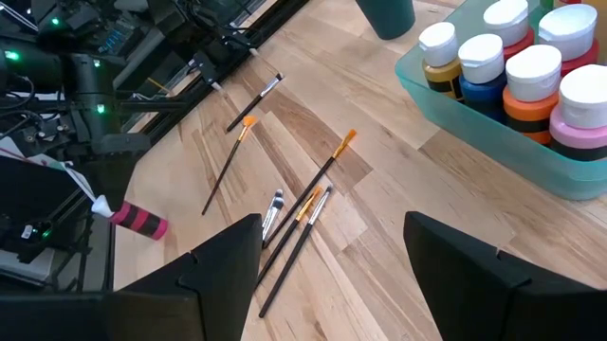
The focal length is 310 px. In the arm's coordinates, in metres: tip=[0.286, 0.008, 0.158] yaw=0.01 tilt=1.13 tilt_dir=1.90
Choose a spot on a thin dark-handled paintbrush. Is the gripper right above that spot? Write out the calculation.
Thin dark-handled paintbrush: pixel (249, 119)
Where the gripper would land: (455, 316)
Gap right in the picture ≈ -0.231 m
Gap up in the picture ≈ 0.330 m
Picture right, in the arm's axes = (cos(yaw), sin(yaw)) = (cos(0.01), sin(0.01)) = (1.000, 0.010)
Picture up, in the arm's axes = (-sin(yaw), cos(yaw)) = (-0.010, 1.000)
Move = gap right × picture right + gap up × picture up = -0.231 × (1.000, 0.010) + 0.330 × (-0.010, 1.000) = (-0.234, 0.328) m
Target = tip + move = (0.286, 0.008) + (-0.234, 0.328) = (0.052, 0.336) m
Length of the move = √((-0.234)² + 0.328²) = 0.403 m
Lined up (within 0.02 m)? 0.403 ≥ 0.02, so no
